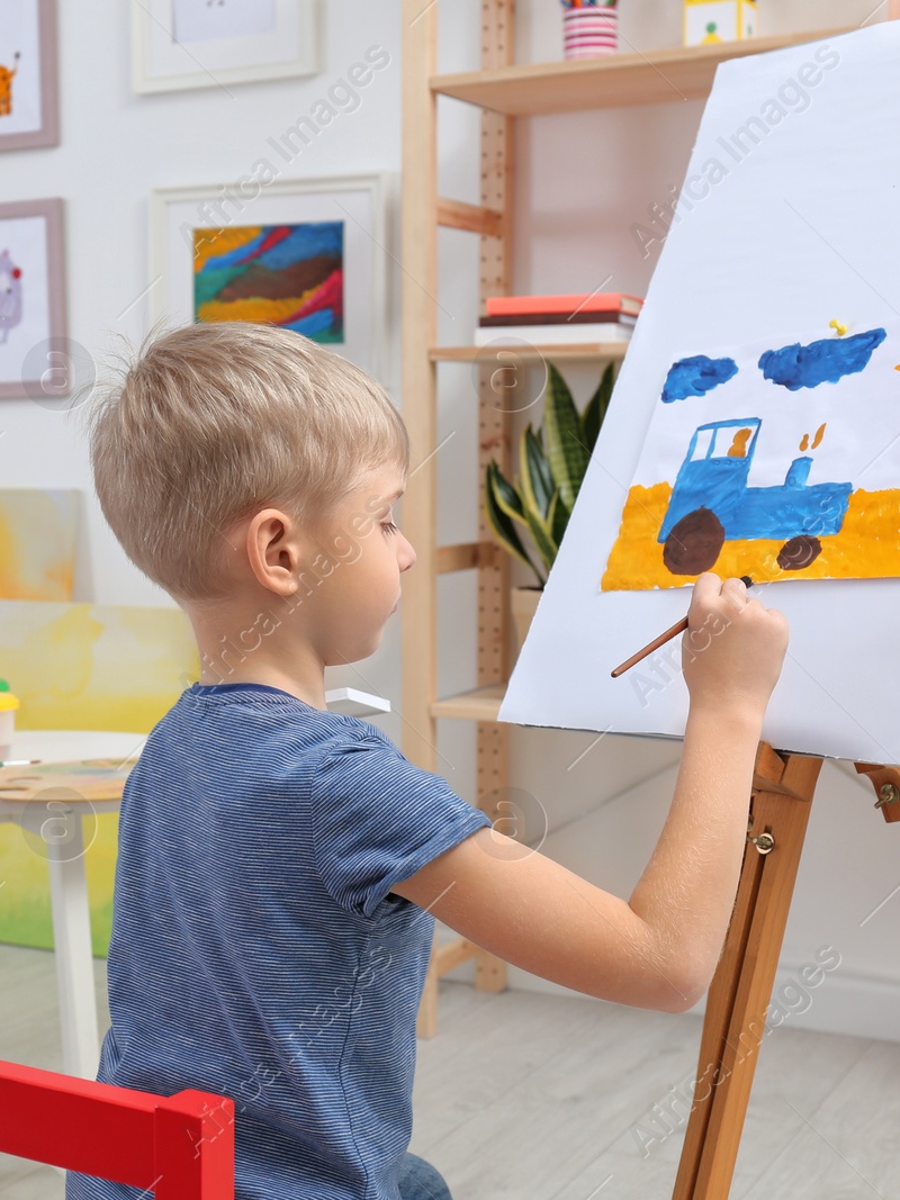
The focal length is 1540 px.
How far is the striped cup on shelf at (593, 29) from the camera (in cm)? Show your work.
Opposite edges: (589, 0), (589, 57)
Actual size ≈ 9.2 cm
Size in the image = 57 - 0 = 57 px
Depth = focal length × actual size / size in the image = 1540 × 9.2 / 57 = 248.6 cm
